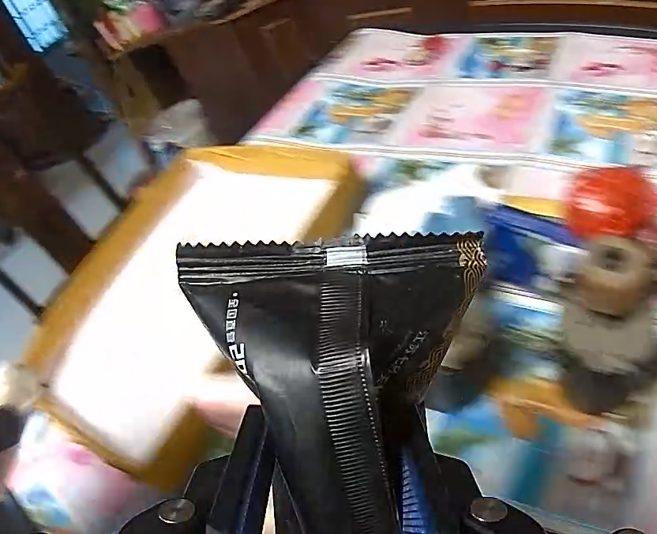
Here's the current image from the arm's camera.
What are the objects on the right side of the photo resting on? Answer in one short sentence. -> They are on a table with a colorful cover printed with picture squares.
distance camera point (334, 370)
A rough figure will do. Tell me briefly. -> Estimated at 8 centimetres.
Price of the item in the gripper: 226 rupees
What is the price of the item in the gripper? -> 226 rupees
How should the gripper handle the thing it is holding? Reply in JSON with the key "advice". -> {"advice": "Hold it with gentle, steady pressure so it doesn't tear, and lower it slowly before letting go."}
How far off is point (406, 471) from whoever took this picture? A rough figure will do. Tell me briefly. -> Around 8 centimetres.
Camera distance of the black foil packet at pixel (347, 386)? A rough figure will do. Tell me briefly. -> Close to 8 centimetres.
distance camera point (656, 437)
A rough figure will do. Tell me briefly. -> Around 18 centimetres.
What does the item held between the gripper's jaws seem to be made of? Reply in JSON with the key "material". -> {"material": "thin, shiny plastic or foil film"}
